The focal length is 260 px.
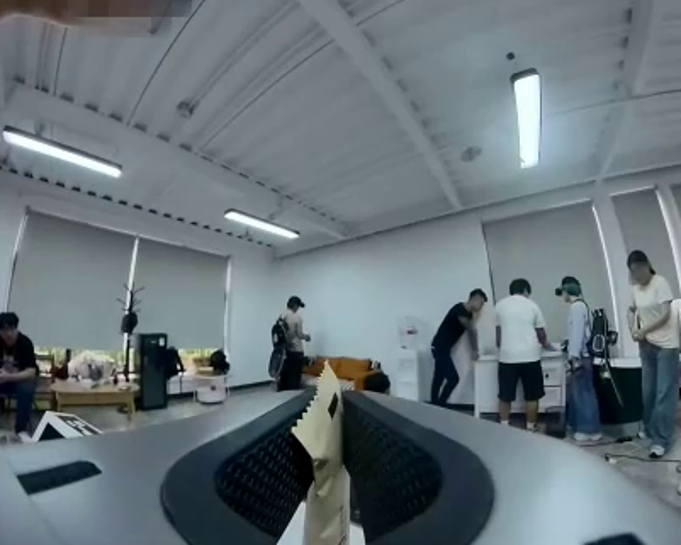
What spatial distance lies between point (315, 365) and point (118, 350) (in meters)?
3.069

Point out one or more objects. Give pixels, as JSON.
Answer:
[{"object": "toothbrush package", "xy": [325, 542]}]

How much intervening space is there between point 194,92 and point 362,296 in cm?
341.9

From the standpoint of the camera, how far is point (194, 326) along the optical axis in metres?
3.930

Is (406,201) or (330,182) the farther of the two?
(406,201)

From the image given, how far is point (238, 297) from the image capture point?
15.026ft

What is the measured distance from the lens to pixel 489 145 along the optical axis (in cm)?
225.8

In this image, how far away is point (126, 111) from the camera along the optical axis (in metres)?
1.530

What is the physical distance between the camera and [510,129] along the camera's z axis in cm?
201.3

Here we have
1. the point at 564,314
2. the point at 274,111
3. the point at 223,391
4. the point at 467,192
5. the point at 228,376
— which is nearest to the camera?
the point at 274,111

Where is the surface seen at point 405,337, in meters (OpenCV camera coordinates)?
(0.876, 0.878, 3.369)

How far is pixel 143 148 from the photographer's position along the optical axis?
73.07 inches

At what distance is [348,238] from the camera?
427.2 centimetres

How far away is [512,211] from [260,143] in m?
3.259

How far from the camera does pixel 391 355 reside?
3648 mm

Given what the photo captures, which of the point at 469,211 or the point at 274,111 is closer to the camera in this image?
the point at 274,111

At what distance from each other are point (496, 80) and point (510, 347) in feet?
7.511

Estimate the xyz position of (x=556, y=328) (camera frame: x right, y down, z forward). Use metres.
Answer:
(2.660, 0.705, 2.593)
